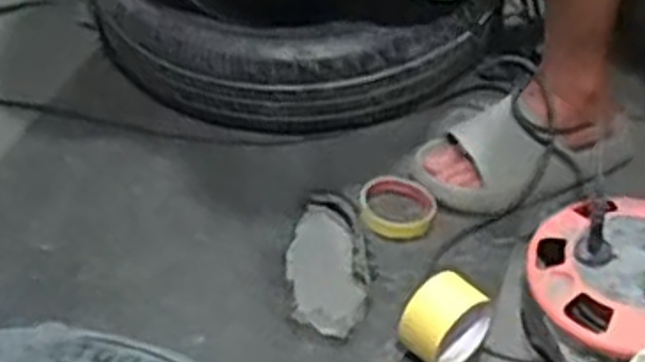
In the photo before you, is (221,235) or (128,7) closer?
(221,235)

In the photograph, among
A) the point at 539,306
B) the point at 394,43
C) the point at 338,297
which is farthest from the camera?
the point at 394,43

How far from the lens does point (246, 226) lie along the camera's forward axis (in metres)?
1.14

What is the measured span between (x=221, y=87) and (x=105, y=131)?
16.7 cm

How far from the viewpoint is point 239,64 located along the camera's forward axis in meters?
1.19

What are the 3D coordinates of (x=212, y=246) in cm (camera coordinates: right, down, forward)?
(-11.7, 7.0, 109.3)

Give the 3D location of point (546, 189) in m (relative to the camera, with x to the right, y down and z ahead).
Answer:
(0.254, 0.010, 1.141)

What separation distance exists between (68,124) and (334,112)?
338 mm

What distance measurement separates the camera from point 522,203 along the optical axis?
3.765ft

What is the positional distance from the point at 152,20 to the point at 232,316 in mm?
394

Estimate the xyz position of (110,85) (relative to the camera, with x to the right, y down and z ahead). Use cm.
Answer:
(-27.1, -12.2, 131.6)

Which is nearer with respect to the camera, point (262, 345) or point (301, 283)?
point (262, 345)

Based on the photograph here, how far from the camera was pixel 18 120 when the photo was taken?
1287 mm

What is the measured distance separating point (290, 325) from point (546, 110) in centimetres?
39.9

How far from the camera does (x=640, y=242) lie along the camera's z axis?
98.2 cm

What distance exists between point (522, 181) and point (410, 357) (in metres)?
0.26

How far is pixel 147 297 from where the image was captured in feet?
3.36

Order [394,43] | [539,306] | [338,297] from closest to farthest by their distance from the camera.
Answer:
[539,306] → [338,297] → [394,43]

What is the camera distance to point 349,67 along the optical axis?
1183mm

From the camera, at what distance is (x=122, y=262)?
108.3 cm

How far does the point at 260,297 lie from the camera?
1.05 metres

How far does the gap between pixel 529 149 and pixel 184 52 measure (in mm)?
416

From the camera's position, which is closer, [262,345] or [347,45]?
[262,345]
